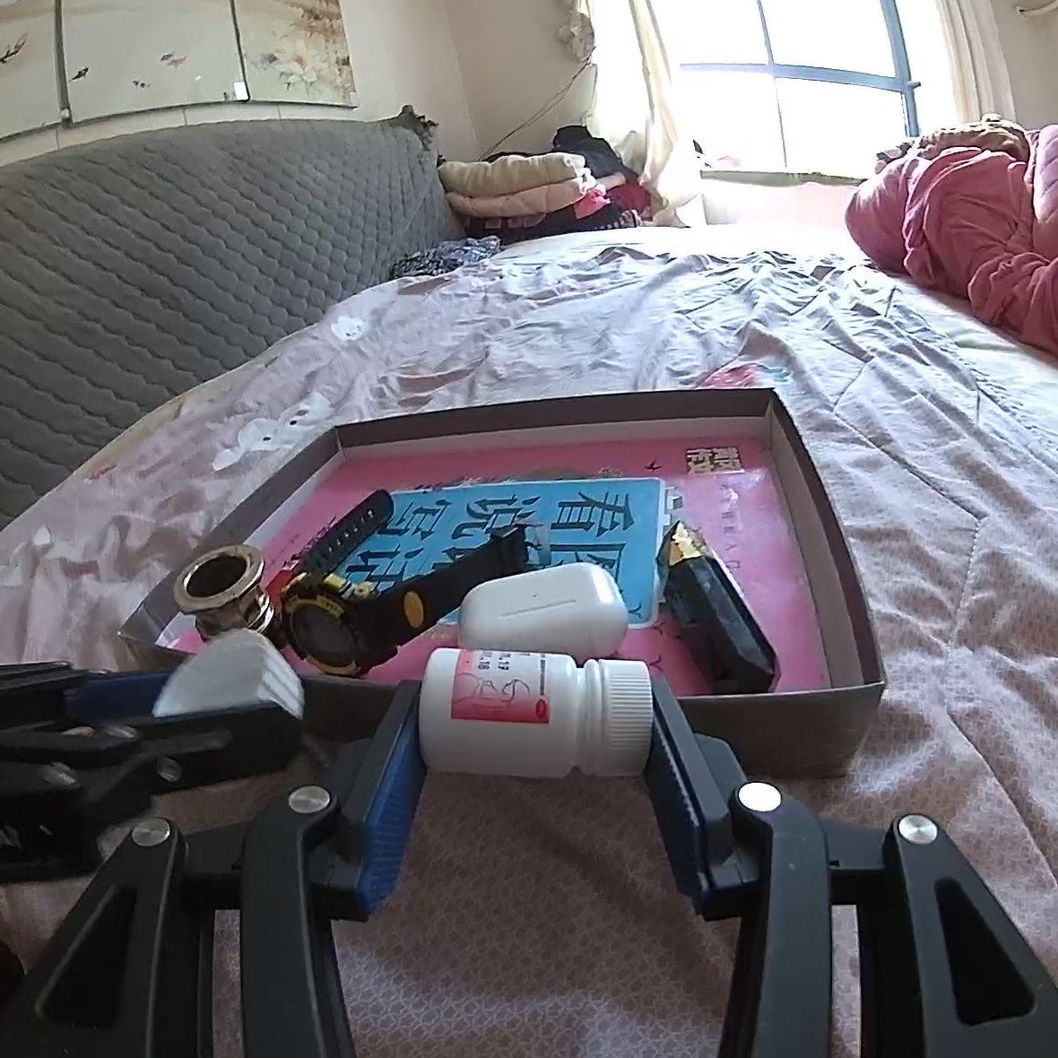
At what distance from the camera does the white bottle @ (524, 715) appear? Use inches.
Answer: Estimated at 4.0in.
Tell me the actual length of the white bottle @ (524, 715). Use inches.
Answer: About 1.8in, I think.
In terms of depth, which comes first from the camera: the grey padded headboard @ (165, 241) or the white ribbed lid @ (623, 751)?
Answer: It looks like the white ribbed lid is nearer.
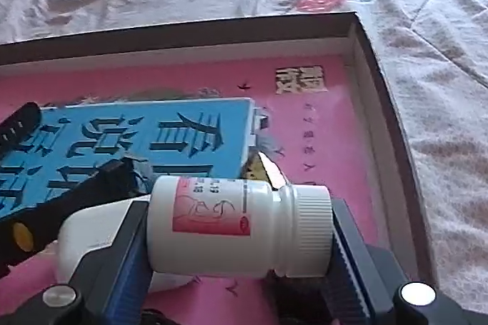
At what distance from the camera does the white pill bottle @ (242, 228) appear? Use inches.
Answer: Estimated at 4.0in.
Tell me the actual length of the white pill bottle @ (242, 228). Use inches.
Answer: About 1.8in, I think.
